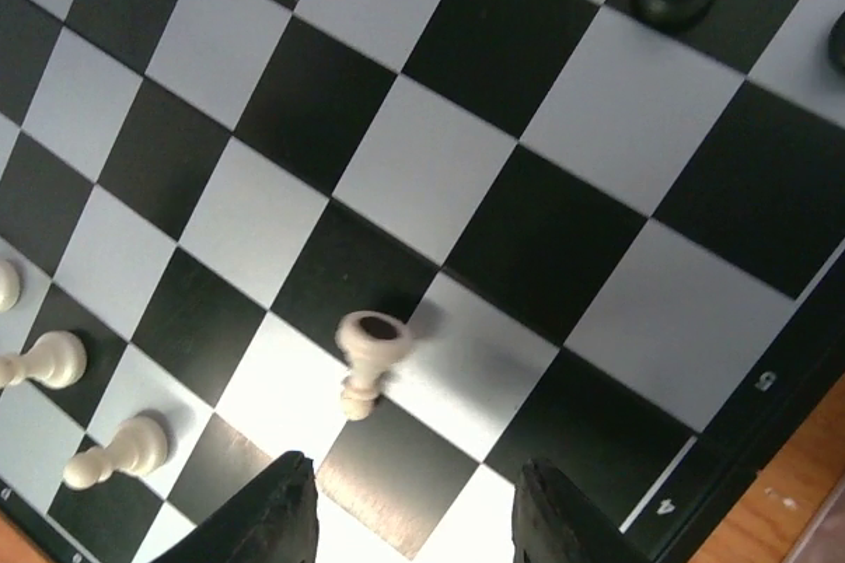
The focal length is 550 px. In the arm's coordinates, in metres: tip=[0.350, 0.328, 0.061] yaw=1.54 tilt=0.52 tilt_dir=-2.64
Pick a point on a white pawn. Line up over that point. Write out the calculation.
White pawn: pixel (374, 341)
Where the gripper would land: (460, 427)
Offset right in the picture ≈ -0.015 m
Offset up in the picture ≈ 0.022 m
Picture right, in the arm's axes = (cos(yaw), sin(yaw)) = (cos(1.54), sin(1.54)) = (0.031, 1.000)
Picture up, in the arm's axes = (-sin(yaw), cos(yaw)) = (-1.000, 0.031)
Move = offset right · picture right + offset up · picture up = -0.015 · (0.031, 1.000) + 0.022 · (-1.000, 0.031) = (-0.022, -0.014) m
Goal = tip + move = (0.350, 0.328) + (-0.022, -0.014) = (0.328, 0.314) m
Length of the move = √((-0.022)² + (-0.014)²) = 0.026 m
Already lined up (within 0.02 m)? 0.026 ≥ 0.02, so no
